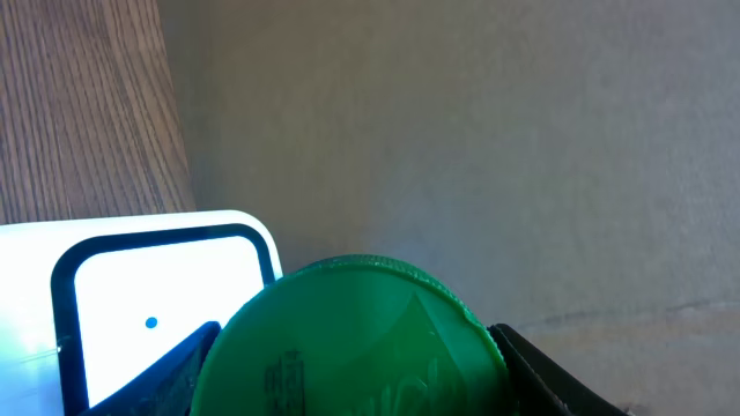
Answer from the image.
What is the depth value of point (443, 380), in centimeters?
About 7.2 cm from the camera.
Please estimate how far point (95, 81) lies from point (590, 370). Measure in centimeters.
Straight line: 32.0 cm.
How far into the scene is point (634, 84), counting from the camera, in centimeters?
It's 17.9 cm away.
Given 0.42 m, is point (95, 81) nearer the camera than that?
yes
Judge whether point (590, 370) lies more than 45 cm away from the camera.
no
